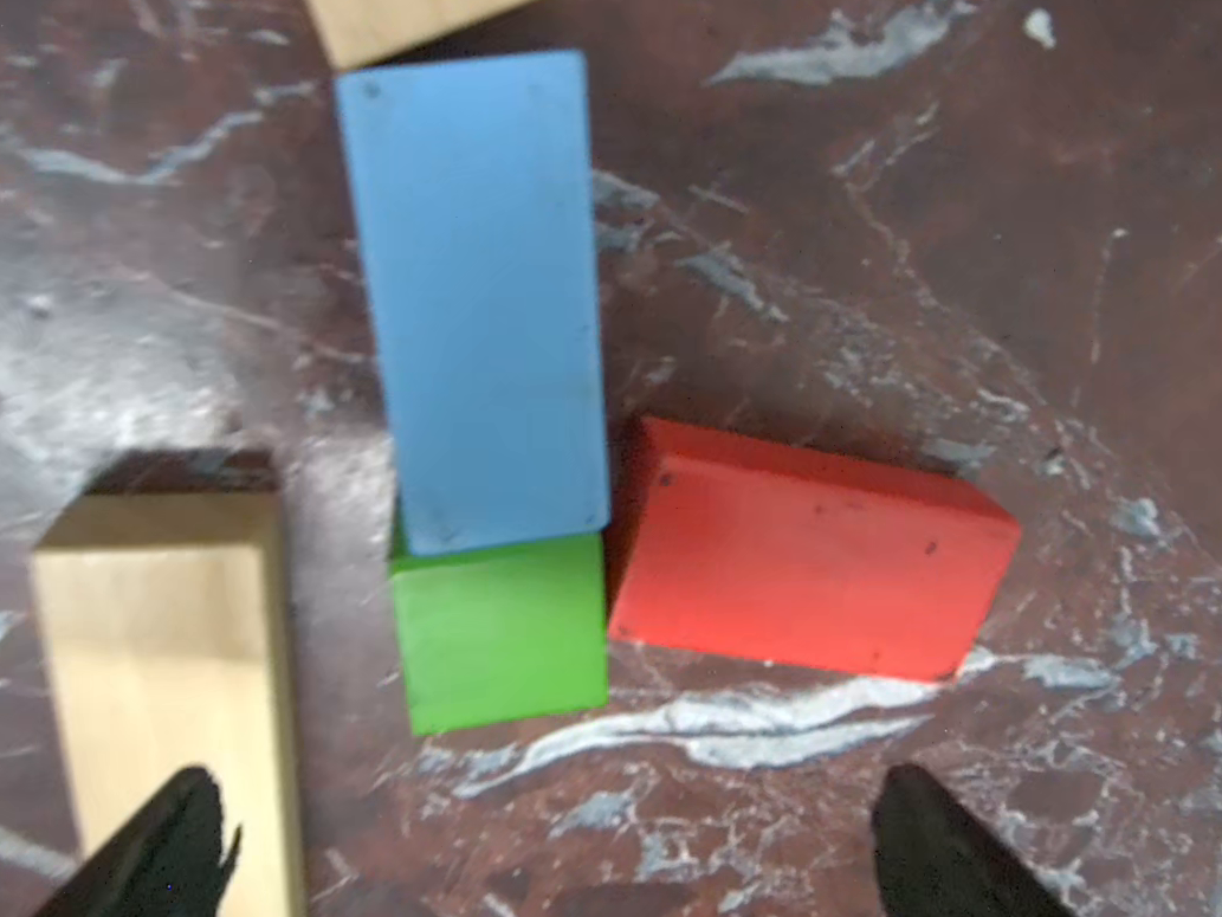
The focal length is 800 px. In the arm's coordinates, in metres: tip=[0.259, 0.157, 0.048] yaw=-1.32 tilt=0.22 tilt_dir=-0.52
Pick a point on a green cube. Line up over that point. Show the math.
Green cube: at (497, 612)
Going straight down, the gripper lands at: (525, 659)
Gap right in the image ~ -0.004 m
Gap up in the image ~ 0.008 m
Image right, in the arm's axes = (cos(yaw), sin(yaw)) = (cos(-1.32), sin(-1.32)) = (0.248, -0.969)
Image up, in the arm's axes = (-sin(yaw), cos(yaw)) = (0.969, 0.248)
Move = gap right * image right + gap up * image up = -0.004 * (0.248, -0.969) + 0.008 * (0.969, 0.248) = (0.007, 0.006) m
Target = tip + move = (0.259, 0.157) + (0.007, 0.006) = (0.266, 0.163) m
Distance to move = sqrt(0.007**2 + 0.006**2) = 0.009 m
Lined up before the move (within 0.02 m)? 0.009 < 0.02, so yes
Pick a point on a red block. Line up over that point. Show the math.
Red block: at (781, 553)
Going straight down, the gripper lands at: (525, 659)
Gap right in the image ~ 0.039 m
Gap up in the image ~ 0.015 m
Image right, in the arm's axes = (cos(yaw), sin(yaw)) = (cos(-1.32), sin(-1.32)) = (0.248, -0.969)
Image up, in the arm's axes = (-sin(yaw), cos(yaw)) = (0.969, 0.248)
Move = gap right * image right + gap up * image up = 0.039 * (0.248, -0.969) + 0.015 * (0.969, 0.248) = (0.024, -0.034) m
Target = tip + move = (0.259, 0.157) + (0.024, -0.034) = (0.283, 0.123) m
Distance to move = sqrt(0.024**2 + (-0.034)**2) = 0.042 m
Lined up before the move (within 0.02 m)? 0.042 >= 0.02, so no
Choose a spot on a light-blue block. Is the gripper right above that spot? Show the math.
Light-blue block: at (465, 139)
Going straight down, the gripper lands at: (525, 659)
Gap right in the image ~ -0.007 m
Gap up in the image ~ 0.071 m
Image right, in the arm's axes = (cos(yaw), sin(yaw)) = (cos(-1.32), sin(-1.32)) = (0.248, -0.969)
Image up, in the arm's axes = (-sin(yaw), cos(yaw)) = (0.969, 0.248)
Move = gap right * image right + gap up * image up = -0.007 * (0.248, -0.969) + 0.071 * (0.969, 0.248) = (0.067, 0.024) m
Target = tip + move = (0.259, 0.157) + (0.067, 0.024) = (0.326, 0.181) m
Distance to move = sqrt(0.067**2 + 0.024**2) = 0.071 m
Lined up (within 0.02 m)? 0.071 >= 0.02, so no
